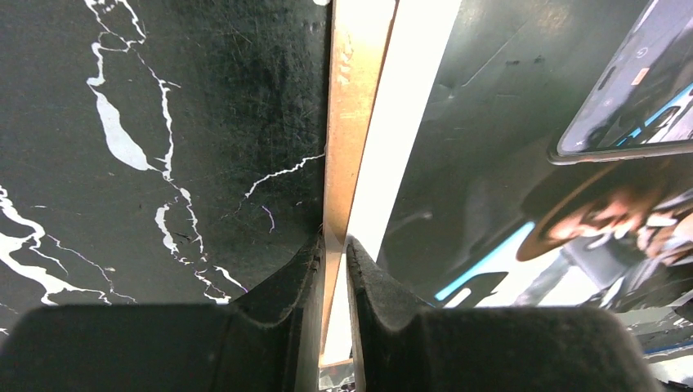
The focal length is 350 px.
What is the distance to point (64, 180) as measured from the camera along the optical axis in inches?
4.23

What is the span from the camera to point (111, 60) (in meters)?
0.086

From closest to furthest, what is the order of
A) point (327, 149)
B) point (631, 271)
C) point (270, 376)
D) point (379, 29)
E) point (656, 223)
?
1. point (270, 376)
2. point (379, 29)
3. point (327, 149)
4. point (656, 223)
5. point (631, 271)

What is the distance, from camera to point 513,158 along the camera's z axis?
13.3cm

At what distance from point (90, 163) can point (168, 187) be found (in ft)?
0.074

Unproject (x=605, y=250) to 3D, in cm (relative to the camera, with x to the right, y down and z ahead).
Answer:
(15.0, 2.9, 19.6)

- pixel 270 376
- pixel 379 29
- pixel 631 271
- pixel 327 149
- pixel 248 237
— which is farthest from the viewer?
pixel 631 271

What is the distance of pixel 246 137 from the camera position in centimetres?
10.9

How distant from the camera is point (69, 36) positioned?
8.1 cm

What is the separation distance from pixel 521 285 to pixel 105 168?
0.702ft

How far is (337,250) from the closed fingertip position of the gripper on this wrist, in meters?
0.006

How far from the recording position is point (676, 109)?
0.423 ft

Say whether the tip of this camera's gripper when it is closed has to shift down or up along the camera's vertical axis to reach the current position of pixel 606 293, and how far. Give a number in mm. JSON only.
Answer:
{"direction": "down", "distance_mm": 47}

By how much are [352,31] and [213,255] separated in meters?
0.102

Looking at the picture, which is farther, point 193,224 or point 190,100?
point 193,224

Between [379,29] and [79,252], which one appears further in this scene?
[79,252]

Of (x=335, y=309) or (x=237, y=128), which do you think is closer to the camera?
(x=237, y=128)

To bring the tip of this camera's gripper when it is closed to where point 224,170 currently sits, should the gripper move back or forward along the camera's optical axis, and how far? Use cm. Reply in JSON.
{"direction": "back", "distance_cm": 3.3}

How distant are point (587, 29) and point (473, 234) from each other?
9.1 cm

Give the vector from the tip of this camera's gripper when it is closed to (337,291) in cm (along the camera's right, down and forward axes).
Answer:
(0.1, 2.8, 2.4)

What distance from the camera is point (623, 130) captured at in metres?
0.132

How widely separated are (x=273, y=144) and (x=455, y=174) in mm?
69

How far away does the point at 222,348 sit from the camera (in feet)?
0.113

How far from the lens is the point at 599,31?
10.1 centimetres

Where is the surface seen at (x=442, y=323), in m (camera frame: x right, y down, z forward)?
(0.009, 0.012, 0.033)

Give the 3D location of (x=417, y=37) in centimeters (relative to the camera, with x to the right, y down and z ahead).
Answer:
(2.1, -4.3, 9.5)

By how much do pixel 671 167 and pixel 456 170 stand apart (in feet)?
0.341
